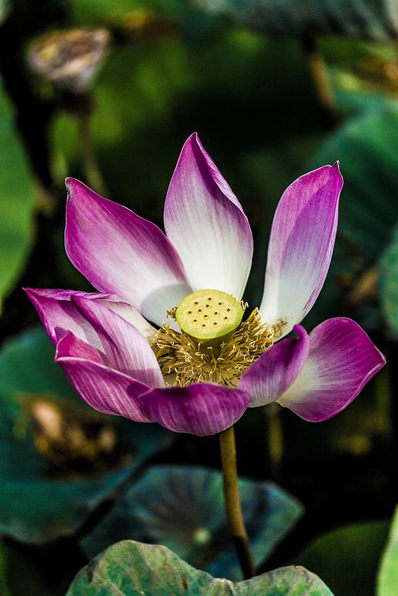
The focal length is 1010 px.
> Of the two, the brown dried pod at (69, 56) and the blue-green leaf at (196, 518), which is closest to the camera?
the blue-green leaf
> Please work out how wide the green stem at (235, 503) is.
0.8cm
> Would you say the brown dried pod at (69, 56) is wider than 5cm?
yes
> Based on this photo, what's the distance between the blue-green leaf at (196, 518) and the green stem at (235, 503)?
17.0cm
> Tell me if the yellow seed pod at (209, 314) would slide into a 2cm opening without touching the sides.
no
